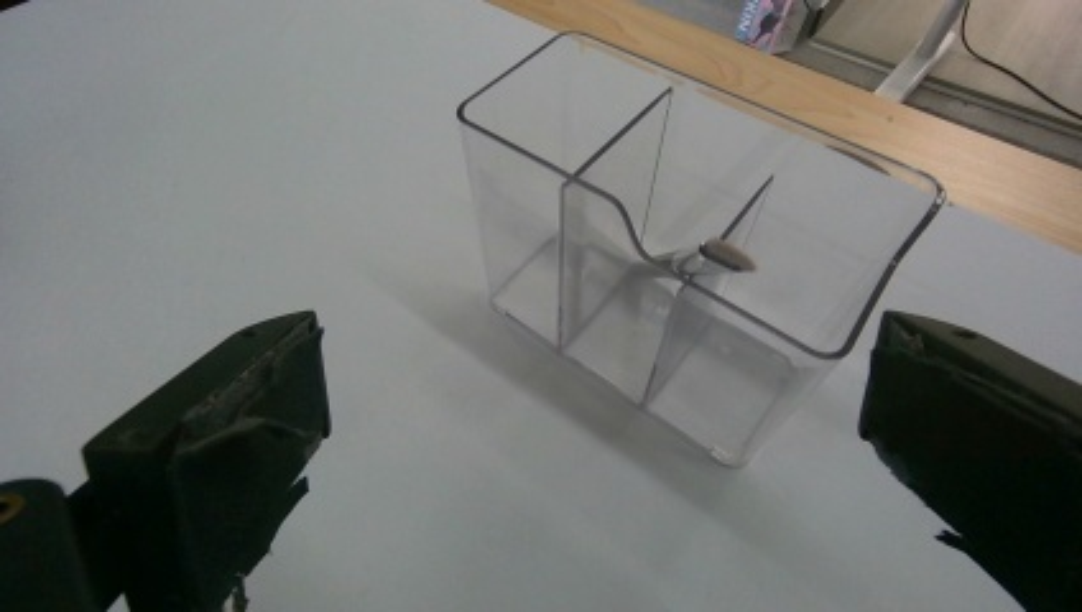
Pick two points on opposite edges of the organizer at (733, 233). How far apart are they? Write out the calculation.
True size ≈ 11.3 cm
Opposite edges: (572, 359), (736, 98)
Apparent size = √((736 − 572)² + (359 − 98)²) = 308 px
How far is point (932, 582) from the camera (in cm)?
18.5
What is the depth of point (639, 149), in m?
0.185
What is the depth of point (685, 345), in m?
0.168
